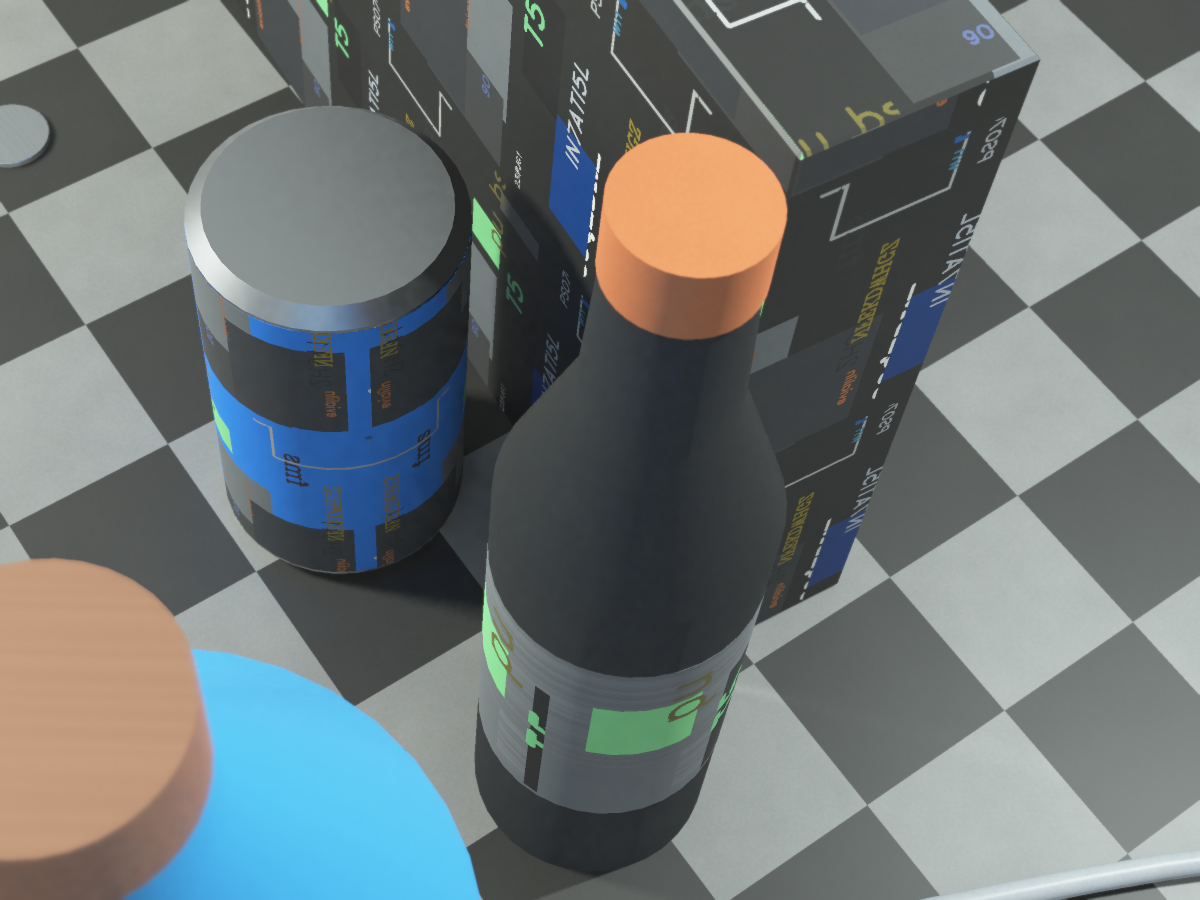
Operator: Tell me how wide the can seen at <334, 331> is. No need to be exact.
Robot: about 6 centimeters
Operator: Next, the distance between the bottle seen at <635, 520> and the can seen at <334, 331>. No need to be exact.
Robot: about 11 centimeters
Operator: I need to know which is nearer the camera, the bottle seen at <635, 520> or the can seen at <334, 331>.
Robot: the bottle
